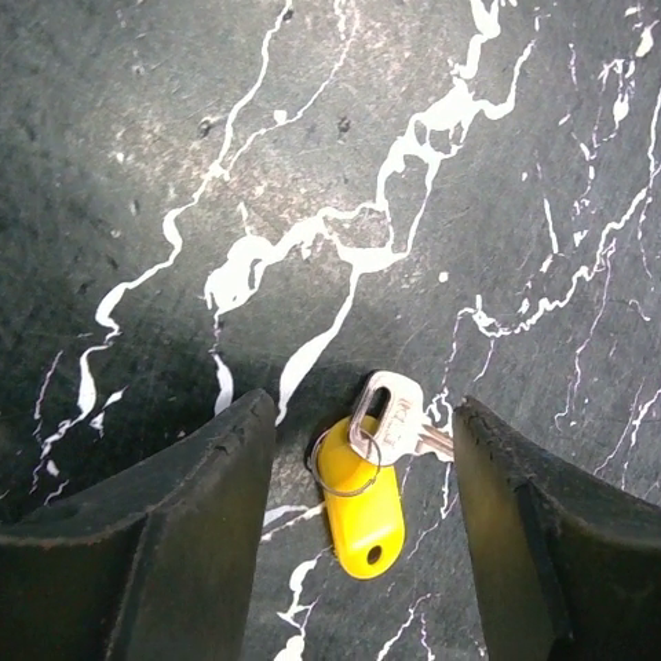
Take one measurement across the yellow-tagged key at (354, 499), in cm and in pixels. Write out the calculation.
Physical size ≈ 2.1 cm
Edges: (326, 505), (399, 490)
Size in the image = √((399 - 326)² + (505 - 490)²) = 75 px
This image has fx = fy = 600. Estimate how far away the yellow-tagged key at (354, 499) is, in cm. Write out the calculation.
Depth = focal length · physical size / size in the image = 600 · 2.1 / 75 = 16.8 cm
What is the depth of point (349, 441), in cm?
16.0
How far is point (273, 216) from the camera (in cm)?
14.3
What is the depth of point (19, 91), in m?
0.116
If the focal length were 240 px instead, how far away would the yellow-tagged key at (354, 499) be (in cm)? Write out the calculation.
Depth = focal length · physical size / size in the image = 240 · 2.1 / 75 = 6.7 cm
